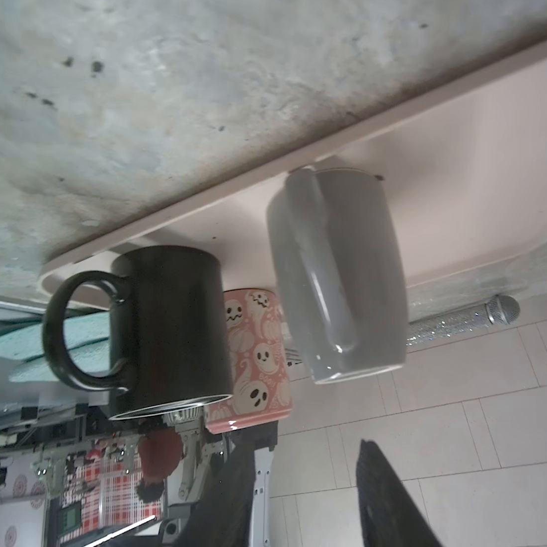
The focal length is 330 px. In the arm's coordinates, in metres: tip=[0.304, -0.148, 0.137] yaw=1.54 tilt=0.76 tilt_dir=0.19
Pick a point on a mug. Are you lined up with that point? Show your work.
Mug: at (161, 284)
Where the gripper would land, going straight down: (239, 98)
Error right in the picture ≈ -0.073 m
Error up in the picture ≈ -0.102 m
Picture right, in the arm's axes = (cos(yaw), sin(yaw)) = (cos(1.54), sin(1.54)) = (0.031, 1.000)
Picture up, in the arm's axes = (-sin(yaw), cos(yaw)) = (-1.000, 0.031)
Move = error right × picture right + error up × picture up = -0.073 × (0.031, 1.000) + (-0.102) × (-1.000, 0.031) = (0.100, -0.076) m
Goal = tip + move = (0.304, -0.148) + (0.100, -0.076) = (0.404, -0.224) m
Distance to move = √(0.100² + (-0.076)²) = 0.126 m
Lined up (within 0.02 m)? 0.126 ≥ 0.02, so no
